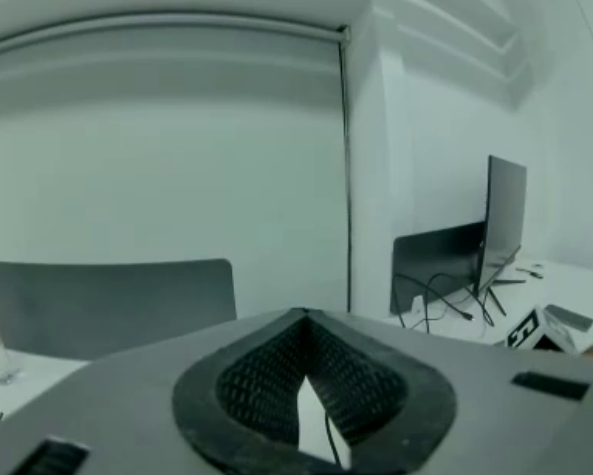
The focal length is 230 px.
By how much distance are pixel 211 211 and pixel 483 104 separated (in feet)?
4.097

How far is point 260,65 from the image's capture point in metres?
0.663

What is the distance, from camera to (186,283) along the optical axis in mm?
468

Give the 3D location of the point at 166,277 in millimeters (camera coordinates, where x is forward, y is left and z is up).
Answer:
(454, 266, -89)

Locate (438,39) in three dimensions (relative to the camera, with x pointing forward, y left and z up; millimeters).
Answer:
(645, -591, 794)

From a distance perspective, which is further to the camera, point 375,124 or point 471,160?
point 471,160

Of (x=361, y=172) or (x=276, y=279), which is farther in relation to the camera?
(x=276, y=279)

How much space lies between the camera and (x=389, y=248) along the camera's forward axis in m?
0.677

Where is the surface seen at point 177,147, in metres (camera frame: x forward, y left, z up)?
(0.649, 0.377, 0.269)

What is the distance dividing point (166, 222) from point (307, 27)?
84.9 cm

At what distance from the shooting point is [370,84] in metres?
0.639

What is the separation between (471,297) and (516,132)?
39.16 inches

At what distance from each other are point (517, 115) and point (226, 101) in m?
1.478

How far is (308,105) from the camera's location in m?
0.740

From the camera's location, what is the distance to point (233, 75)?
0.646 m

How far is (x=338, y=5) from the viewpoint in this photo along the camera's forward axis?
55.3 centimetres

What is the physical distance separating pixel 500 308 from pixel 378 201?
535 millimetres

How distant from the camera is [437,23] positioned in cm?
63.0

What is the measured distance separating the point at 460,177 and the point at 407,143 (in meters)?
0.342

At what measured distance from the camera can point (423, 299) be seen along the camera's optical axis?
0.678 m
